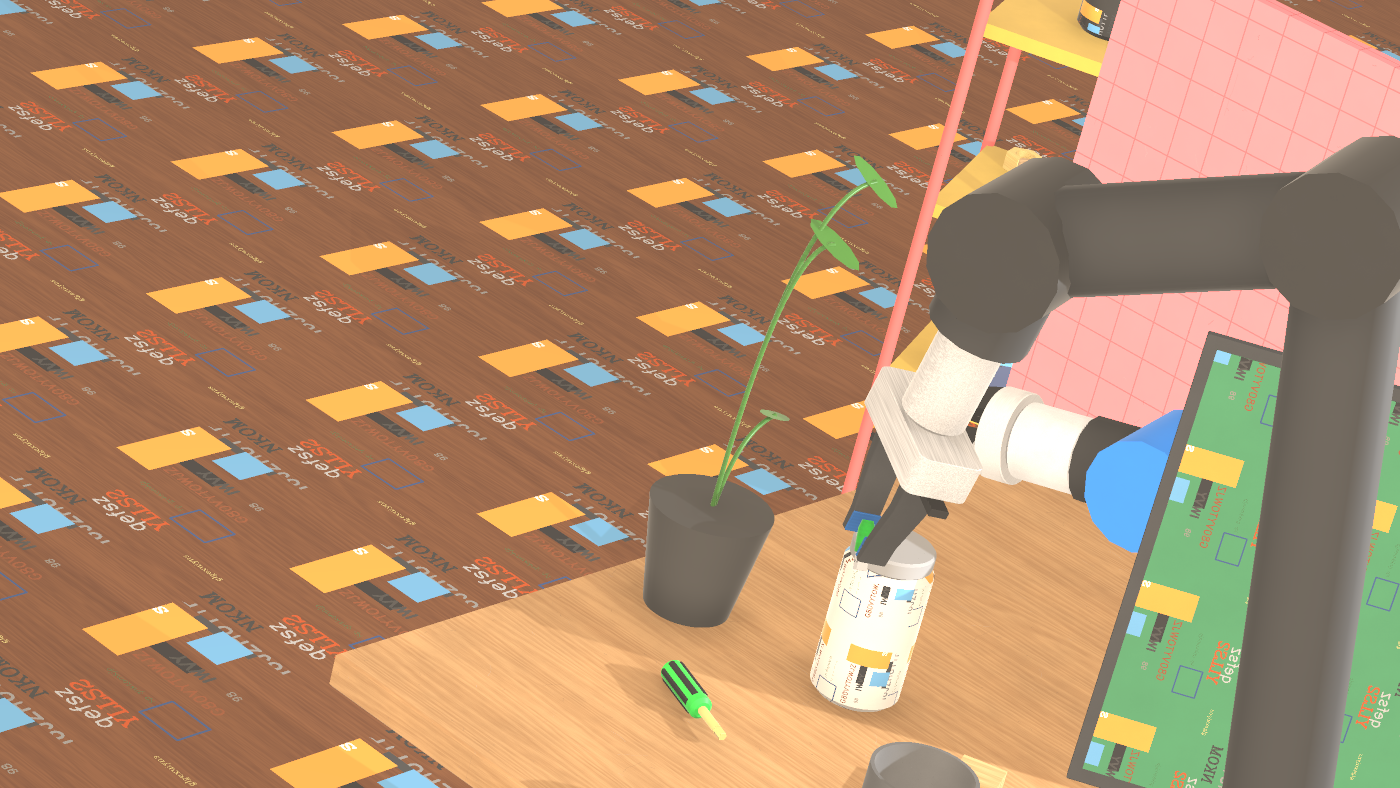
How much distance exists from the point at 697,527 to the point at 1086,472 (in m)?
0.326

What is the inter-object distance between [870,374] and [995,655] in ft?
7.384

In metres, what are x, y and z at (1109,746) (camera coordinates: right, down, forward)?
(0.294, 0.253, 2.830)

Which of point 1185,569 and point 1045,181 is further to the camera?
point 1185,569

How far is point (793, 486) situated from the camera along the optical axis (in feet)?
16.895

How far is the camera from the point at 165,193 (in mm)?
5514

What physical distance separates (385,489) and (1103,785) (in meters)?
2.150

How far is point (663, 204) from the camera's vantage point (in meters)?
5.897

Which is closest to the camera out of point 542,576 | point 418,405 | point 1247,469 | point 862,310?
point 1247,469

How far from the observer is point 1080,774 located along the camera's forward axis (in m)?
2.844

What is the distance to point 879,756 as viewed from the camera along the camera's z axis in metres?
2.896

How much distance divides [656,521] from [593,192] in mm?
2731

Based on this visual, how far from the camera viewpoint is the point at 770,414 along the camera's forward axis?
3216mm

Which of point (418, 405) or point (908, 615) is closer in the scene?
point (908, 615)

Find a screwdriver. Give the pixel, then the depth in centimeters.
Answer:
[690, 694], 307.2 centimeters

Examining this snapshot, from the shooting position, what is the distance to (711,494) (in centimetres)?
321.7

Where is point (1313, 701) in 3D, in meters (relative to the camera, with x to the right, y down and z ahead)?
(0.389, 0.195, 2.499)

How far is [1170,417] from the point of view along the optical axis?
3252mm
